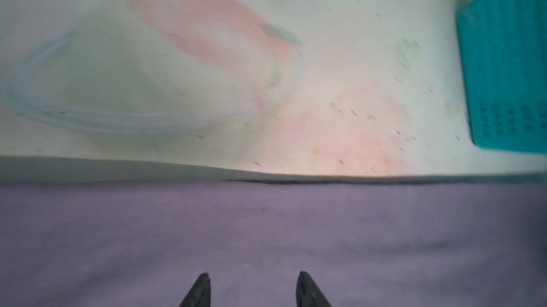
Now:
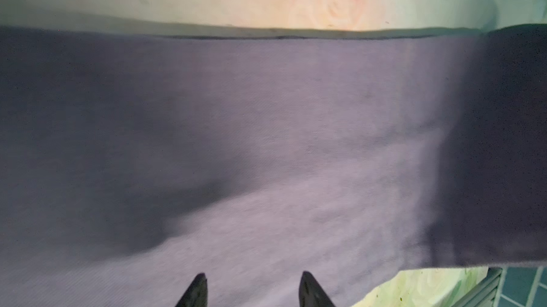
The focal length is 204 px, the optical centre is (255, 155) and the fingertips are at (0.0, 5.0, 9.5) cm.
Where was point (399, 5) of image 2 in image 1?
[418, 165]
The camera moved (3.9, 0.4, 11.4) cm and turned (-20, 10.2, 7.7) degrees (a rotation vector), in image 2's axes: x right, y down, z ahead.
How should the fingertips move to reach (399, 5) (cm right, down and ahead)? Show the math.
In image 1: (418, 165)
Lens distortion: small, but non-square pixels can throw off triangulation
Depth ≈ 16.0 cm
Right of the camera ≈ 11.3 cm
Down from the camera ≈ -11.1 cm
From the fingertips = (right, down, depth) − fingertips = (11.3, -11.1, 16.0) − (0.0, 5.0, 9.5) = (11.3, -16.1, 6.5) cm
Is that point where the fingertips would close? no
